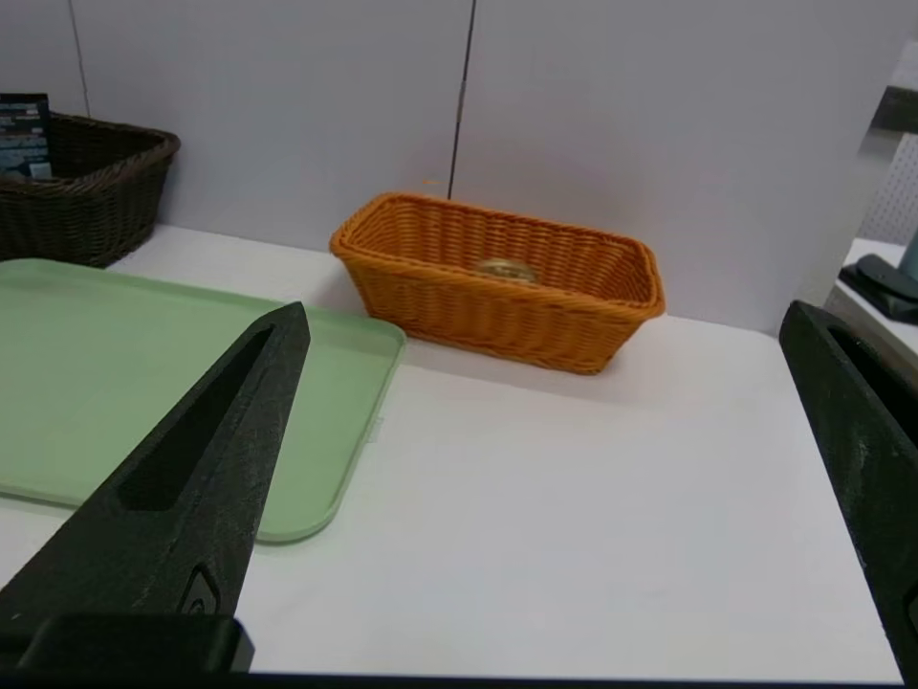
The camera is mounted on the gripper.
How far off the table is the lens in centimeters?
roughly 28.4 centimetres

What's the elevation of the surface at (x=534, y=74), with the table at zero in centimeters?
roughly 22.6 centimetres

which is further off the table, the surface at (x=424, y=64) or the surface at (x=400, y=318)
the surface at (x=424, y=64)

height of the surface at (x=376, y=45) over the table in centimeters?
roughly 22.6 centimetres

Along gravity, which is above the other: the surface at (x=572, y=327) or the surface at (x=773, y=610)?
the surface at (x=572, y=327)

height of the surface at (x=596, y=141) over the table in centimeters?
roughly 17.4 centimetres

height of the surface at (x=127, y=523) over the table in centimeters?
roughly 22.7 centimetres

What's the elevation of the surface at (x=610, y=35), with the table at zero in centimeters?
roughly 27.2 centimetres

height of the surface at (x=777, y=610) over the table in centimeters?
roughly 0.0 centimetres

